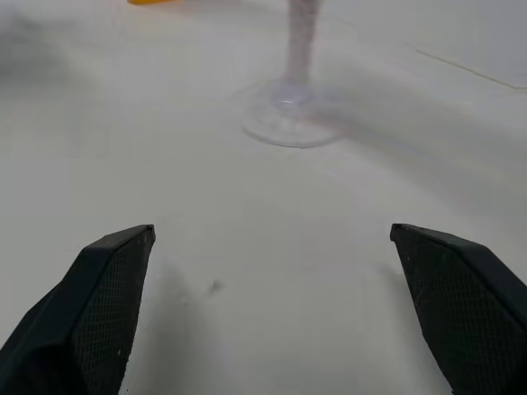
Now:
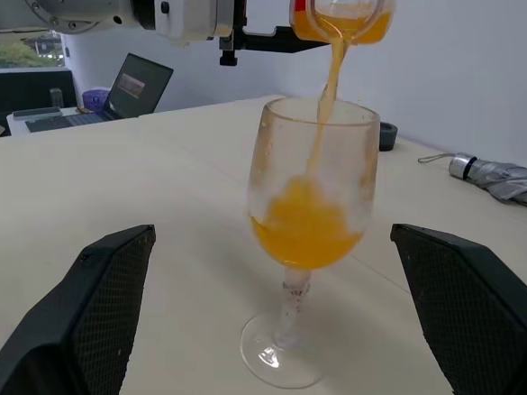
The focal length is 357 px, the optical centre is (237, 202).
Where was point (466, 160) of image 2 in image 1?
out of view
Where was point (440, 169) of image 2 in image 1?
out of view
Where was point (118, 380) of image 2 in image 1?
on the gripper
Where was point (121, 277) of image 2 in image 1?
on the gripper
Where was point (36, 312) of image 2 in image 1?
on the gripper
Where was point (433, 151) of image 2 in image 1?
out of view
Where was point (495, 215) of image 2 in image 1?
out of view
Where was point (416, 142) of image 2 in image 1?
out of view
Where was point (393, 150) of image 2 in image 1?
out of view
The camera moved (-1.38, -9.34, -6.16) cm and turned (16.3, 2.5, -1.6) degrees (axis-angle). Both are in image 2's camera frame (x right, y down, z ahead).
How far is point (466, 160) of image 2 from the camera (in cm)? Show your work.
In image 1: out of view, so can't triangulate
Depth ≈ 53.6 cm
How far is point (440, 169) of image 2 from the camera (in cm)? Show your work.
In image 1: out of view, so can't triangulate
Depth ≈ 58.0 cm
